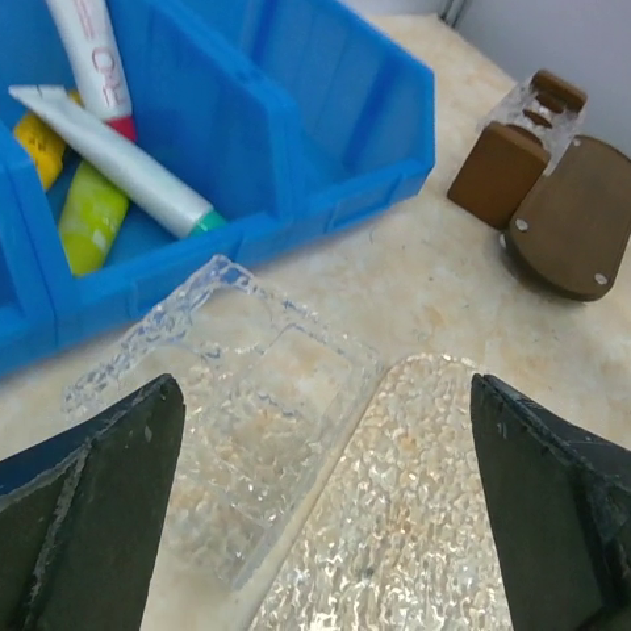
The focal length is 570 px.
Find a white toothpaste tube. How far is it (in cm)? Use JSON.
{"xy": [171, 203], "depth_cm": 35.7}
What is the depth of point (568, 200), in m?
0.537
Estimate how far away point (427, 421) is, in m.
0.355
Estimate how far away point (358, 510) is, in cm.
30.2
